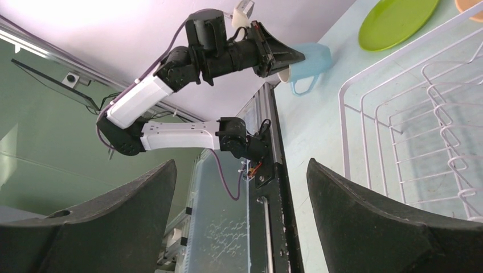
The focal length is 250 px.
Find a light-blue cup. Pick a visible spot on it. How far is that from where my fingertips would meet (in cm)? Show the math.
Where the fingertips would meet: pixel (240, 164), depth ≈ 14.9 cm
Light-blue cup: pixel (314, 65), depth ≈ 55.9 cm
Ahead = object depth - fingertip depth = 55.9 - 14.9 = 41.0 cm
Right of the fingertips ≈ 16.4 cm
Down from the fingertips ≈ -17.9 cm
Total distance = sqrt(ahead^2 + right^2 + down^2) = sqrt(41.0^2 + 16.4^2 + (-17.9)^2) = 47.6 cm
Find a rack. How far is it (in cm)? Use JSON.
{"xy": [411, 99], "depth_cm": 38.3}
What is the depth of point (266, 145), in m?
0.681
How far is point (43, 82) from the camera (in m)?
0.842
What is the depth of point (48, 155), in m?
1.114
